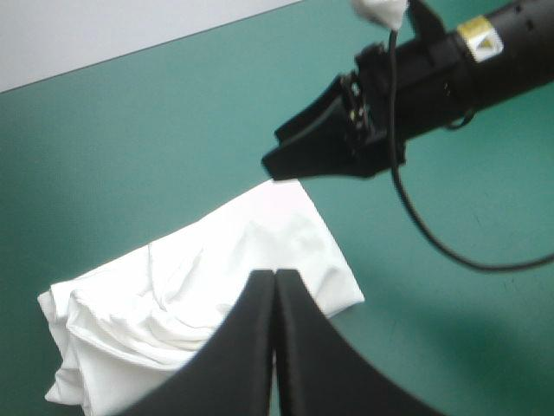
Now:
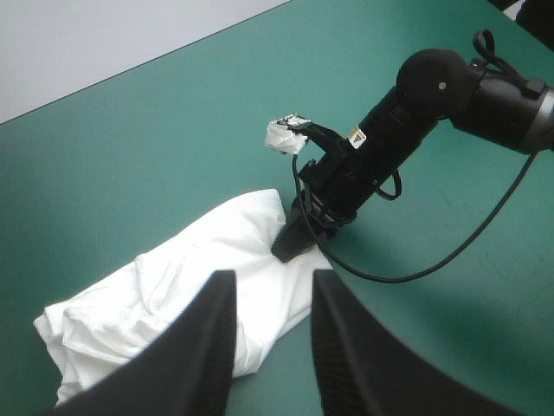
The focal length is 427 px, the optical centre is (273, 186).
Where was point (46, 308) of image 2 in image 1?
[52, 286]
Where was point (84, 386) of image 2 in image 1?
[84, 375]
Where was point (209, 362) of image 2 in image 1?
on the gripper
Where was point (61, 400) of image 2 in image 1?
[58, 384]
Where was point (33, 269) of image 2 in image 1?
[42, 242]
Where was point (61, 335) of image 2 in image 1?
[65, 318]
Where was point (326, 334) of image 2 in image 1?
on the gripper
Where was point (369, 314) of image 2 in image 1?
on the gripper
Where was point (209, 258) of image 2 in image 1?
[228, 255]
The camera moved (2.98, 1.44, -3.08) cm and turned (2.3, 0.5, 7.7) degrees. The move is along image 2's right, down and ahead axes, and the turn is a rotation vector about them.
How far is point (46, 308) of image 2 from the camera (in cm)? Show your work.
Same point in image 1: (52, 286)
Lens distortion: small
Without the rotation = (52, 286) rotated by (-2.3, -0.5, -7.7) degrees = (61, 334)
Shift in y = 334 − 308 = 26 px
Pixels from centre = 334 − 186 = 148 px
Depth = (focal length × move down − pixels from centre × move ahead) ÷ shift = (427 × 1.44 − 148 × (-3.08)) ÷ 26 = (614.88 − (-455.84)) ÷ 26 = 1070.72 ÷ 26 = 41.2 cm
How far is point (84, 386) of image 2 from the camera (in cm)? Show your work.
Same point in image 1: (84, 375)
Lens distortion: small
Without the rotation = (84, 375) rotated by (-2.3, -0.5, -7.7) degrees = (105, 421)
Shift in y = 421 − 386 = 35 px
Pixels from centre = 421 − 186 = 235 px
Depth = (focal length × move down − pixels from centre × move ahead) ÷ shift = (427 × 1.44 − 235 × (-3.08)) ÷ 35 = (614.88 − (-723.8)) ÷ 35 = 1338.68 ÷ 35 = 38.2 cm
